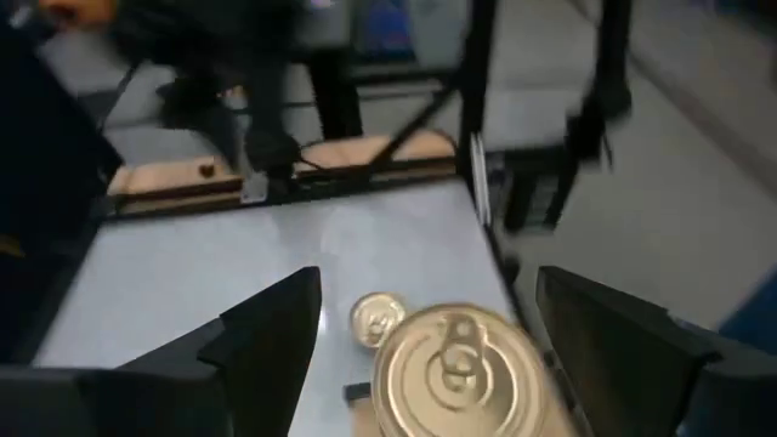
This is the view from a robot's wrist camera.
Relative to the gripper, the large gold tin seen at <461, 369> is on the right.
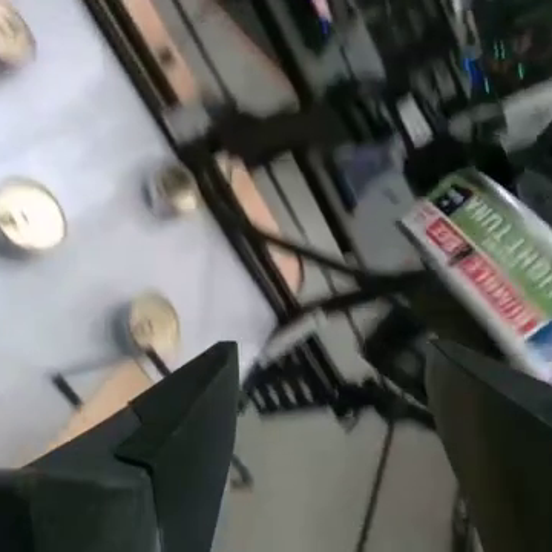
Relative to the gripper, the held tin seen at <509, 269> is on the right.
